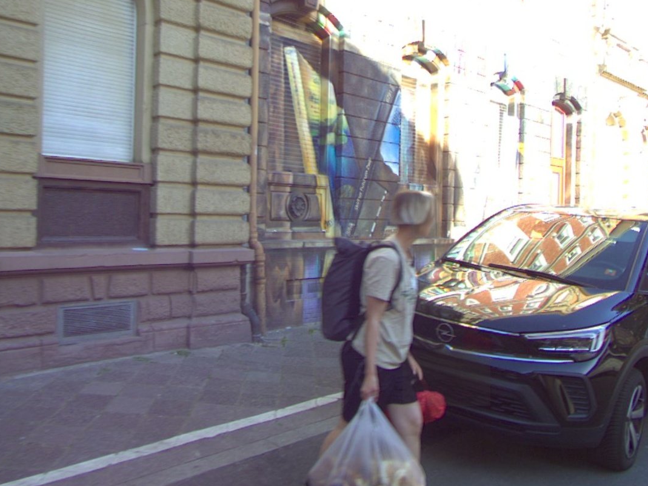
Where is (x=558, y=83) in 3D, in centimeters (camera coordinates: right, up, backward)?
(473, 314, -1284)

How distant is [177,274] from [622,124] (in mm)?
13183

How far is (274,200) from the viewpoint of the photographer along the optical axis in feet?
24.0

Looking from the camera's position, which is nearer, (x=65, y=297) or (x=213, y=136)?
(x=65, y=297)

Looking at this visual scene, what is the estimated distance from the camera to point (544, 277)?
175 inches

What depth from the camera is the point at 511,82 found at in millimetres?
11581

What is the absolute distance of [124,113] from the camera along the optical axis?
579 centimetres

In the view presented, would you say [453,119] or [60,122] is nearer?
[60,122]

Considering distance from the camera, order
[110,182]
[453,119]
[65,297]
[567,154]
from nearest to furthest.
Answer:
[65,297], [110,182], [453,119], [567,154]

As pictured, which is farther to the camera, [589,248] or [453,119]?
[453,119]

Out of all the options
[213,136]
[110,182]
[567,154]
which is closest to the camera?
[110,182]

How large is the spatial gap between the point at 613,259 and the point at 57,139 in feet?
15.2

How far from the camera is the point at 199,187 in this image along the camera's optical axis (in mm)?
6021

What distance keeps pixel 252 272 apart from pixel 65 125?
2556mm

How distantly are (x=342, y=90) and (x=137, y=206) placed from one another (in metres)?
3.45

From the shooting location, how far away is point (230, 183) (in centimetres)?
633

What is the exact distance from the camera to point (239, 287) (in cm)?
644

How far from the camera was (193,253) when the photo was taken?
5.93m

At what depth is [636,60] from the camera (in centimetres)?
1519

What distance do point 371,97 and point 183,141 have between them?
3.34 meters

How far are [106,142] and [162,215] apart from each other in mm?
880

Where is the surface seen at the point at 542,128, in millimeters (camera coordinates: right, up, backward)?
(4173, 2142, -12185)

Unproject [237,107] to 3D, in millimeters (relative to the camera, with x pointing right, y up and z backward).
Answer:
(-922, 1393, -6300)
